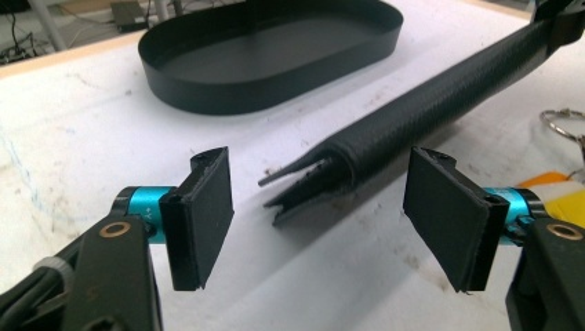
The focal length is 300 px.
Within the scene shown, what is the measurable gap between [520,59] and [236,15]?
0.293m

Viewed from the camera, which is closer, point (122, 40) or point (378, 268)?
point (378, 268)

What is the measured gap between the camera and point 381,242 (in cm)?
17.0

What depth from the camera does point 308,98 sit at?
0.875ft

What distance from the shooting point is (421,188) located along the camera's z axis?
96 millimetres

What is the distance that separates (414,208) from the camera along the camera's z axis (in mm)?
101

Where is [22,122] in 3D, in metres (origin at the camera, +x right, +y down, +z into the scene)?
(-0.208, -0.034, 0.229)

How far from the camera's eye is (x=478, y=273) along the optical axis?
7.4cm

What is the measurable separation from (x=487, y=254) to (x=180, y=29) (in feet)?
1.095

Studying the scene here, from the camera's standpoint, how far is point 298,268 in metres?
0.157

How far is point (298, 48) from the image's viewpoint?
33.7 centimetres

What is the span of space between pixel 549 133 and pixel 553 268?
25.8 centimetres

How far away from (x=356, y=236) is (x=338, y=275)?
0.026 meters

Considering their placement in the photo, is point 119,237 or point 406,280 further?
point 406,280

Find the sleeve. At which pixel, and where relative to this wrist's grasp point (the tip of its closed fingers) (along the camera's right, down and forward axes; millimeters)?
(414,113), offset (36, -27, -3)

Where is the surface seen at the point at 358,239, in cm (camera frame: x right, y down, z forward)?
(3.7, 4.2, 17.0)

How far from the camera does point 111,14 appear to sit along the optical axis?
6.502 feet

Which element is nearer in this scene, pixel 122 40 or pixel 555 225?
pixel 555 225
